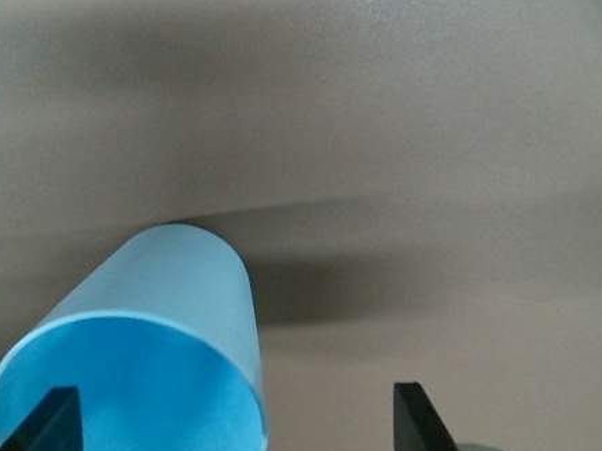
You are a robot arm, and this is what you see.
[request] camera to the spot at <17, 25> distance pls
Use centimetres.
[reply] Depth: 17.7 centimetres.
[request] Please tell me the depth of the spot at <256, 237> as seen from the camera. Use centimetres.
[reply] 21.2 centimetres.
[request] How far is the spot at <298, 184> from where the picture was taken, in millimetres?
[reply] I'd estimate 204 millimetres.
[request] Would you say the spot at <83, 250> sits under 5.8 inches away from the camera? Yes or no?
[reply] No.
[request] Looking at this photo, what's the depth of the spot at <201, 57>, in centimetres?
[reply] It's about 18.4 centimetres away.
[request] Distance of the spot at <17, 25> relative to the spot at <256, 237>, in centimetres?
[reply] I'd say 11.6 centimetres.
